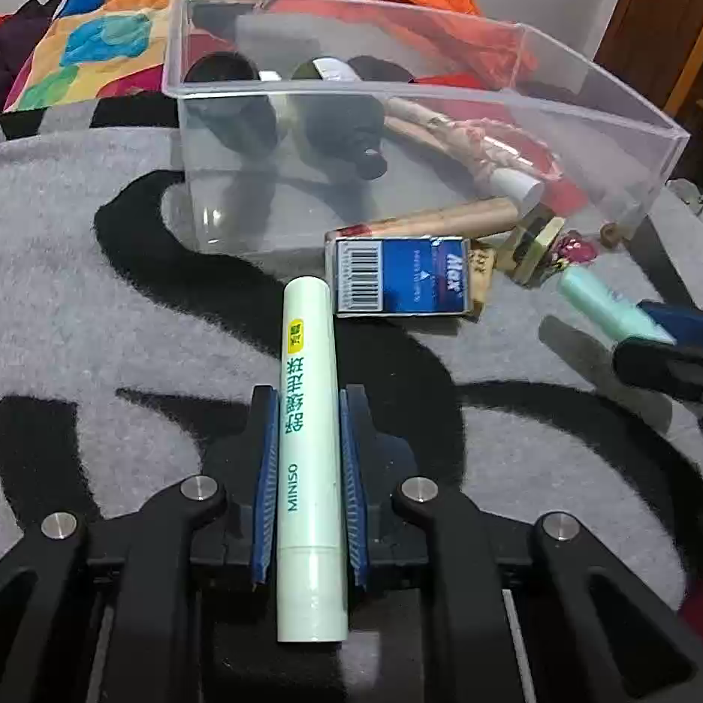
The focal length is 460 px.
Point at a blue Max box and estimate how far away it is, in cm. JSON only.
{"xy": [399, 276], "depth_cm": 15.9}
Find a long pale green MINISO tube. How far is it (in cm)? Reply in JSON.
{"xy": [310, 445], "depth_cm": 10.3}
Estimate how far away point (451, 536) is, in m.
0.064
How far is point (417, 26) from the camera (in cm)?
27.0
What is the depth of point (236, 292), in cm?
16.5
